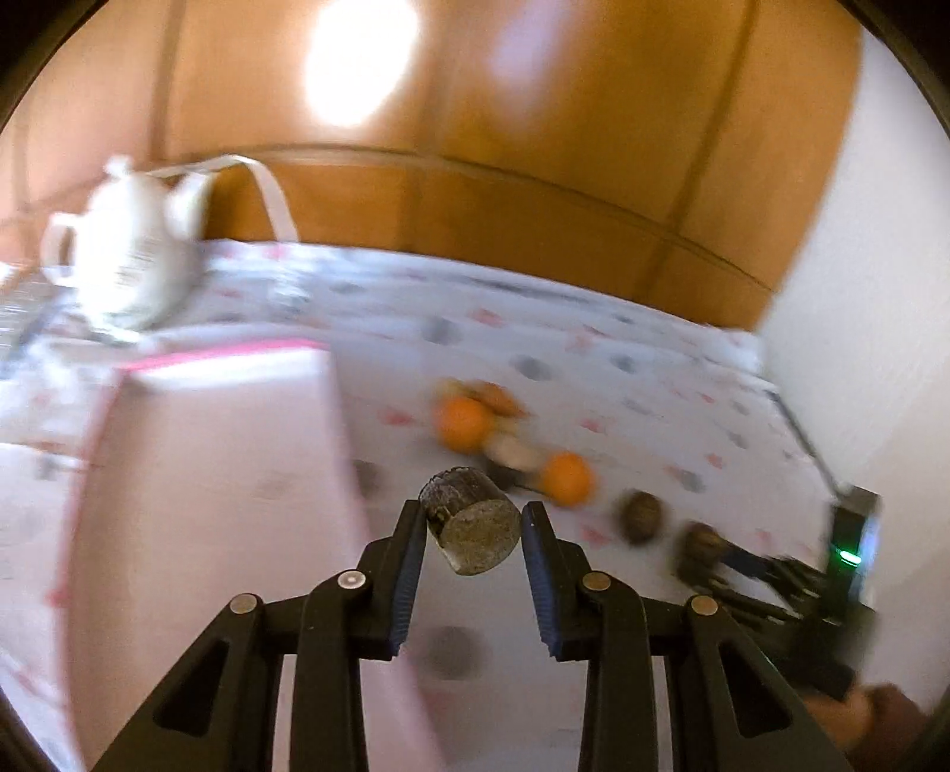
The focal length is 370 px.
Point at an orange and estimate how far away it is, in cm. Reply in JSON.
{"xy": [569, 483], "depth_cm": 23.8}
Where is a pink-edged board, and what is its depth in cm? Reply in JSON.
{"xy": [219, 486], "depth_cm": 18.5}
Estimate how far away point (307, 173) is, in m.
0.341
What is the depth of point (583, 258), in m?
0.491
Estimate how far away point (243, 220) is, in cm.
35.6
